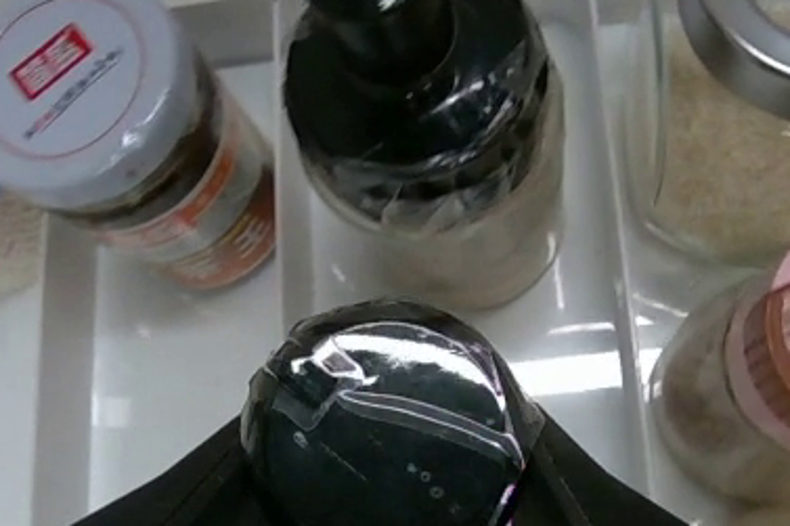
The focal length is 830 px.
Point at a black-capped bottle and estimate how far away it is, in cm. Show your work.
Pixel: (386, 466)
Opposite edges: (260, 506), (512, 380)
Size in pixels = sqrt((512 - 260)^2 + (506 - 380)^2) = 282 px
Real size ≈ 4.1 cm
Distance = focal length * real size / size in pixels = 830 * 4.1 / 282 = 12.1 cm
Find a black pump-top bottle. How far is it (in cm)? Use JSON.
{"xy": [418, 99], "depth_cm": 16.4}
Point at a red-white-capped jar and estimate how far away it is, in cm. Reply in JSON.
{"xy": [112, 120], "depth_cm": 19.8}
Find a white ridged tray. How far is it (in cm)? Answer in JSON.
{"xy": [170, 397], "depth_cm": 27.9}
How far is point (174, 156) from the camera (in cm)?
20.9
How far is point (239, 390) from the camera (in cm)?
27.6
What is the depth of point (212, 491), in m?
0.102
